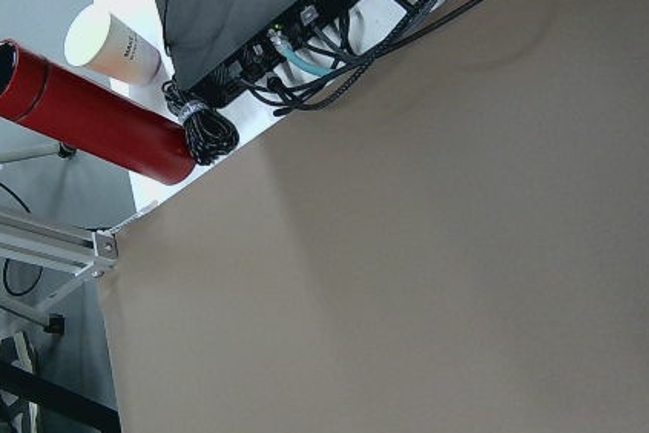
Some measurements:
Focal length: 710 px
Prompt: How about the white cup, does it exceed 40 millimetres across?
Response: Yes.

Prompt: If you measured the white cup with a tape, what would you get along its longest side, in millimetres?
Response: 107 millimetres.

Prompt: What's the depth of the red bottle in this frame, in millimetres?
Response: 650 millimetres.

